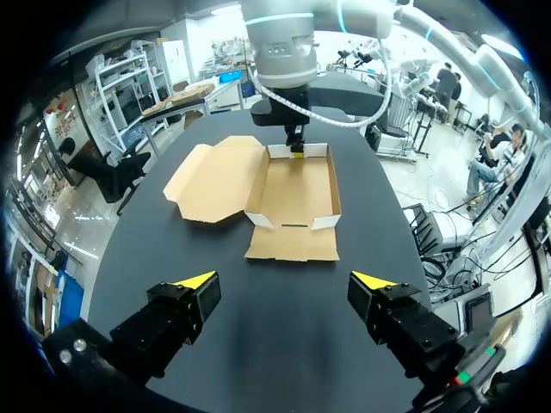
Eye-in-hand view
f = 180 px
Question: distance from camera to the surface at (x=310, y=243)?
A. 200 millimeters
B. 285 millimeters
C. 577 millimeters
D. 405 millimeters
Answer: B

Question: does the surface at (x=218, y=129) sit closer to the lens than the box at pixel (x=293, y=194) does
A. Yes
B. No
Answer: B

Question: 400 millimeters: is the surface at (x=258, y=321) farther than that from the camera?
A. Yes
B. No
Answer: B

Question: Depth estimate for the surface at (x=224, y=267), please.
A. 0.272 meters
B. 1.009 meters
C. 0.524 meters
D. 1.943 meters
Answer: A

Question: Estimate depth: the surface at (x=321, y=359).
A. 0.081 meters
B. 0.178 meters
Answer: B

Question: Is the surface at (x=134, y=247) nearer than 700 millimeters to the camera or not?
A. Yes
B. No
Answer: A

